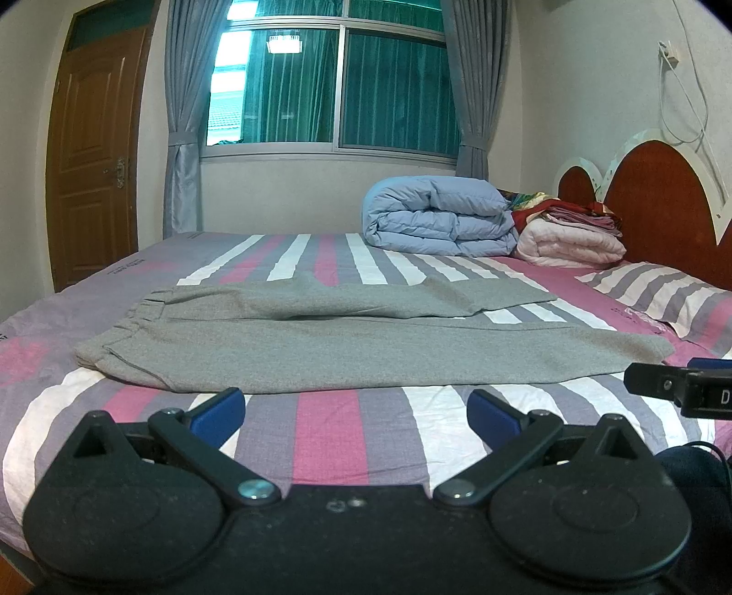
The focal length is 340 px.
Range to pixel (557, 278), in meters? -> 0.892 meters
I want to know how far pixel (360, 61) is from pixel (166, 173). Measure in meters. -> 1.269 meters
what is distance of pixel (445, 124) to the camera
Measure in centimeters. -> 181.1 centimeters
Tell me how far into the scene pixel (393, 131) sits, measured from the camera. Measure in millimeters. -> 1796 millimeters
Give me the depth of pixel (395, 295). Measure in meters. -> 0.587 meters
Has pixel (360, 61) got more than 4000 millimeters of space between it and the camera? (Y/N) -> N
